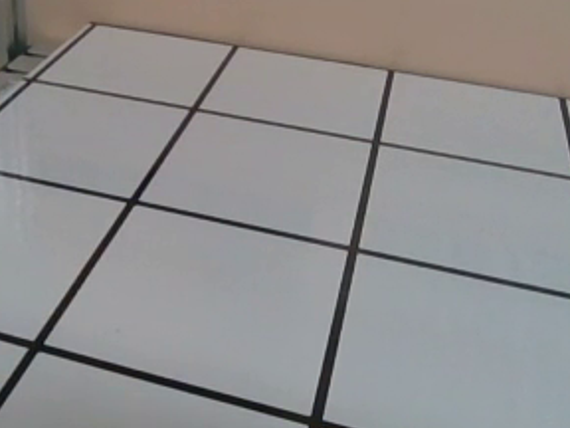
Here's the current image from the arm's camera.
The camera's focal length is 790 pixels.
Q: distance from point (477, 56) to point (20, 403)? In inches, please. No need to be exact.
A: ~14 in
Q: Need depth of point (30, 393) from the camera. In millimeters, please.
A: ~251 mm
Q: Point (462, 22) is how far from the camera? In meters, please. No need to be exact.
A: ~0.49 m
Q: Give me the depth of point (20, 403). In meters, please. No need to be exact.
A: ~0.25 m
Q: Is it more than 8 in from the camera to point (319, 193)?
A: yes
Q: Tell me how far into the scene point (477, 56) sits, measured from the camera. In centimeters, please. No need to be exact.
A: ~50 cm
